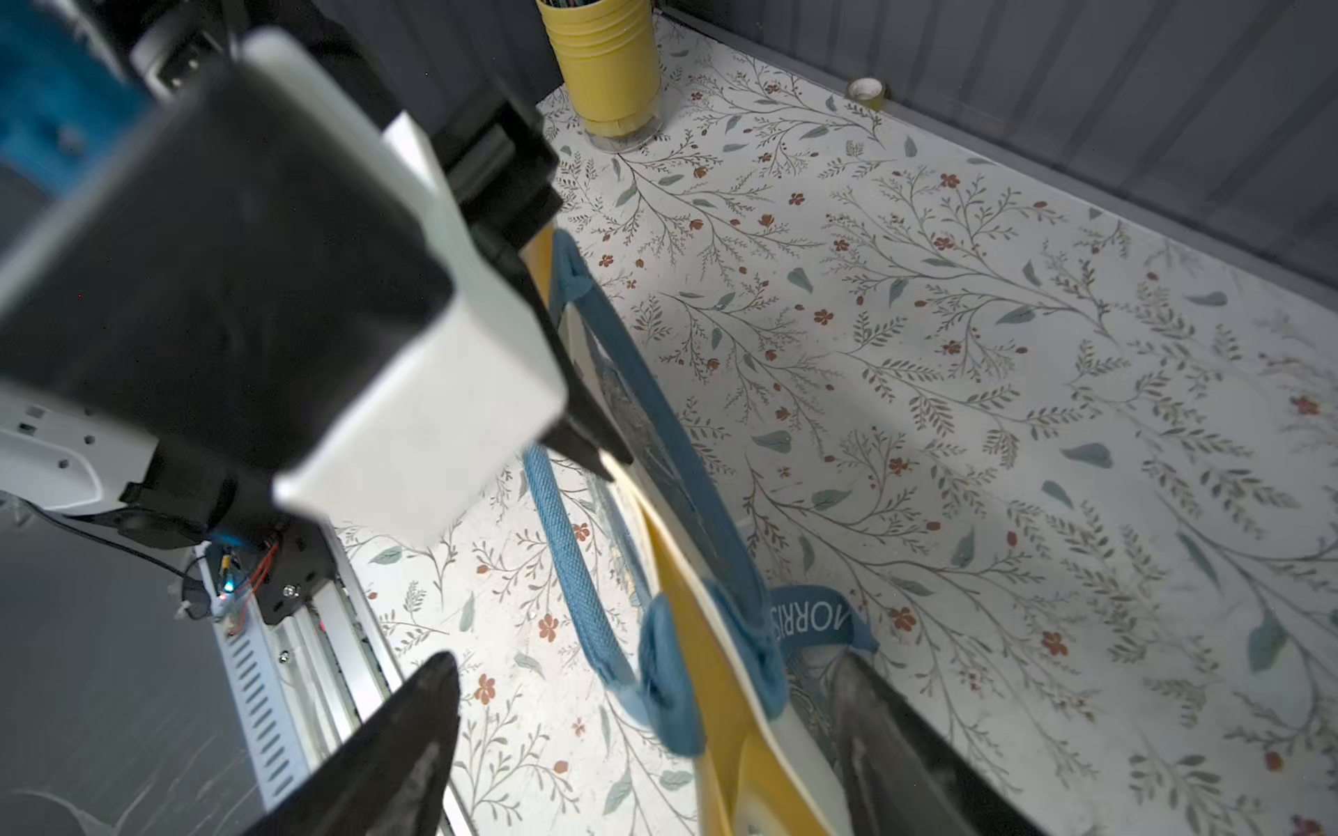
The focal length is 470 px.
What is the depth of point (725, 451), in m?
0.404
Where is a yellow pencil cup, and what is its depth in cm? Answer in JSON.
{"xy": [601, 36], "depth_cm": 46.0}
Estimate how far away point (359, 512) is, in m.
0.062
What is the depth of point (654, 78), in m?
0.527
